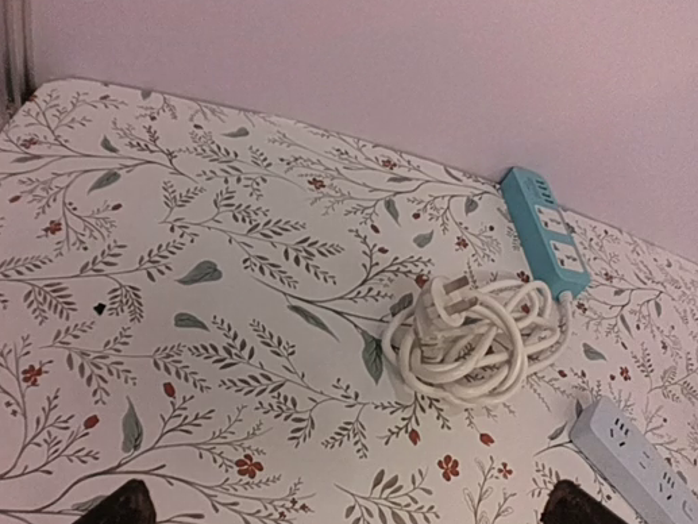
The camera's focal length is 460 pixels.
From the viewpoint of this photo, the spot at pixel (249, 205) is 36 centimeters away.
From the viewpoint of this photo, the spot at pixel (425, 297) is 28 centimeters away.
From the viewpoint of this photo, the spot at pixel (577, 255) is 42 centimeters away.
From the viewpoint of this photo, the spot at pixel (689, 264) is 60 centimeters away.
